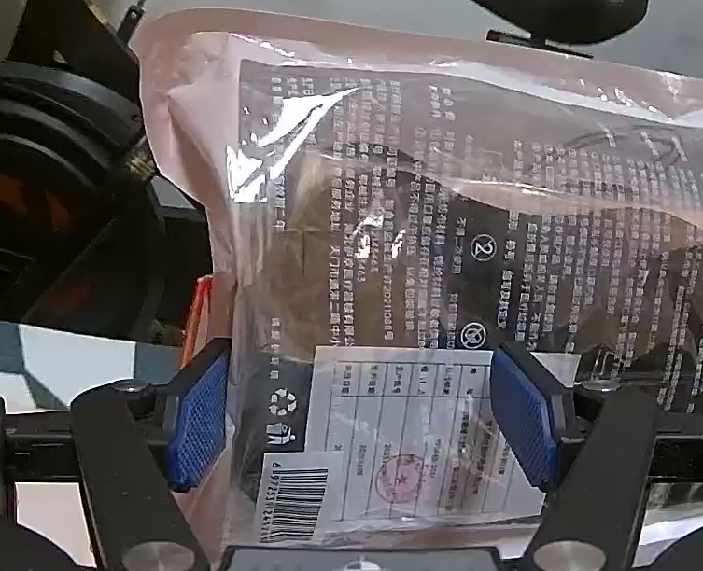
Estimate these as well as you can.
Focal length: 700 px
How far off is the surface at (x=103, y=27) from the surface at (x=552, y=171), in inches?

Approximately 30.6 inches.

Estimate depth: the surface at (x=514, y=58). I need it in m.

Approximately 0.161 meters.

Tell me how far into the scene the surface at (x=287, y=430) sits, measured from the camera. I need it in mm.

Approximately 147 millimeters.

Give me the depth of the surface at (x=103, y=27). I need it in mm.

Approximately 786 millimeters.

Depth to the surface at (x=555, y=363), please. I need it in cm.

Approximately 16.3 centimeters.

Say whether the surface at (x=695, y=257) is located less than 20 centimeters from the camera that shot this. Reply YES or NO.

YES.

